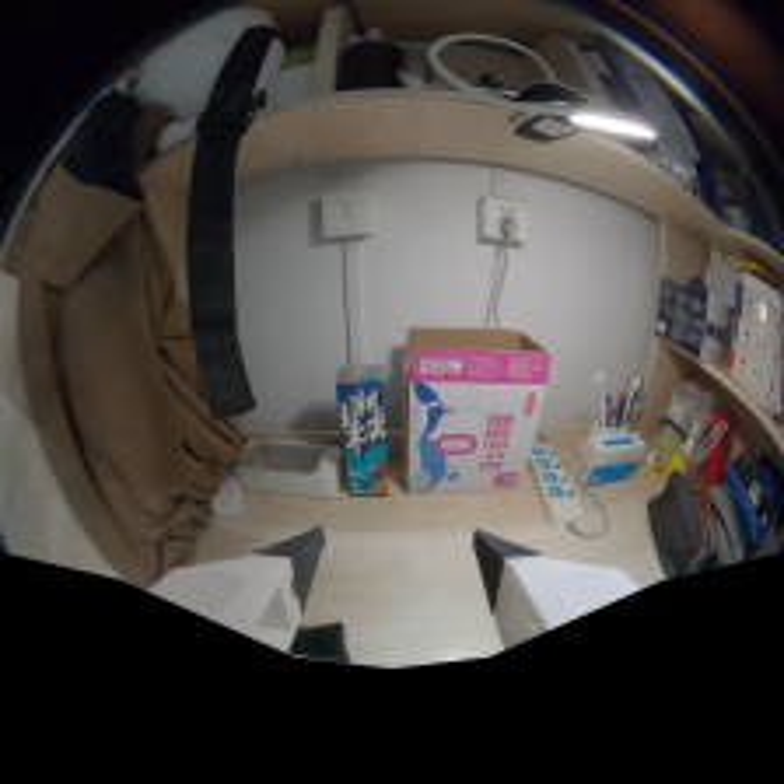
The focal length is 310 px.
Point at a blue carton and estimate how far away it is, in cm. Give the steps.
Position in the image: (362, 435)
Endpoints: (343, 432), (381, 429)
Span in the image = √((381 - 343)² + (432 - 429)²) = 38 px
Real span ≈ 6.1 cm
Distance = focal length · real span / span in the image = 310 · 6.1 / 38 = 49.8 cm
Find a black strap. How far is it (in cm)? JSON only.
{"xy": [222, 264], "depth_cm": 23.3}
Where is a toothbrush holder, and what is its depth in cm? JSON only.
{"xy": [614, 449], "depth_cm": 47.7}
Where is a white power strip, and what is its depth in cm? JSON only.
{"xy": [561, 484], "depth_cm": 50.0}
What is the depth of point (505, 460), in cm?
50.9
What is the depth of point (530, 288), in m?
0.557
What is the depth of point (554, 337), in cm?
60.1
